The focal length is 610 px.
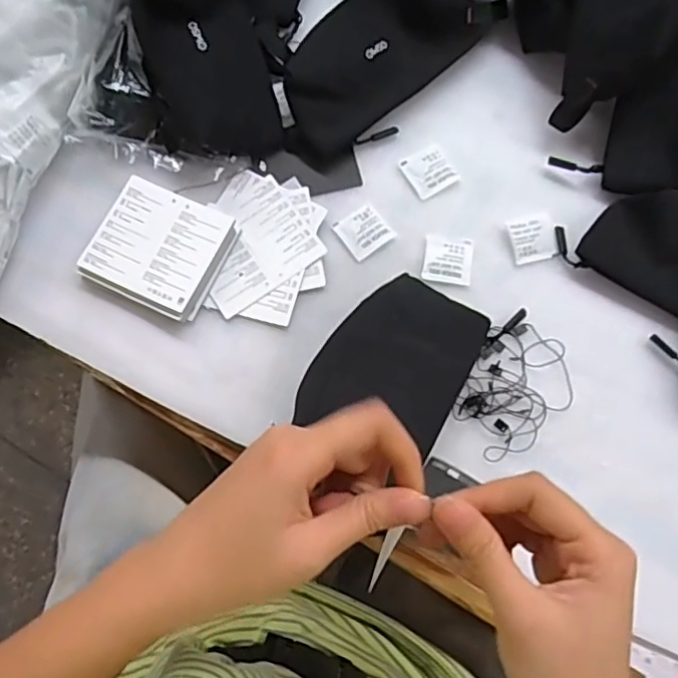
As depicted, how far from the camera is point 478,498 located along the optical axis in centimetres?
26.7

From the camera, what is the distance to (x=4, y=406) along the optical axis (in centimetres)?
124.9

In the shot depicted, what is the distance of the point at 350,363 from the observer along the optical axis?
418 millimetres

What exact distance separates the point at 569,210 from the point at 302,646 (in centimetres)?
39.4

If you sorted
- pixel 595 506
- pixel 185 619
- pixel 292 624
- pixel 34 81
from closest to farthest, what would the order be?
pixel 185 619
pixel 292 624
pixel 595 506
pixel 34 81

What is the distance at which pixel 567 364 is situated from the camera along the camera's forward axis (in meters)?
0.476

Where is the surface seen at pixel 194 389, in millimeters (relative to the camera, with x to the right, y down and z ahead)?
(-114, 40, 483)

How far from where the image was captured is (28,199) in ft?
1.661

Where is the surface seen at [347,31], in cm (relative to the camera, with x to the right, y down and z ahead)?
(0.7, -26.2, 52.2)

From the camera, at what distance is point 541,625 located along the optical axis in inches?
9.72

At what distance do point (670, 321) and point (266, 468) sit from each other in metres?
0.375

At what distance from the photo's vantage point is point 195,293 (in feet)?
1.595

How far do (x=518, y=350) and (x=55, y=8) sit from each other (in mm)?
469

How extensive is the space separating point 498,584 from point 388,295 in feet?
0.786

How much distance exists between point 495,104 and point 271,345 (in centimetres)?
29.3

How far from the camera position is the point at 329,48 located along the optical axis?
1.698 ft

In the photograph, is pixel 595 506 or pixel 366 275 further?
pixel 366 275

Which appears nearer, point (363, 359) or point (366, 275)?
point (363, 359)

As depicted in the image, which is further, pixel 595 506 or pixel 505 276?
pixel 505 276

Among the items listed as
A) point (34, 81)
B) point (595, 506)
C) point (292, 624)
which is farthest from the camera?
point (34, 81)

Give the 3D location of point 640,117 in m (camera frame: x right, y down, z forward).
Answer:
(0.239, -0.176, 0.486)

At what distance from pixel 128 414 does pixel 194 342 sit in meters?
0.114

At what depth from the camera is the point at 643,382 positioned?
0.471 metres
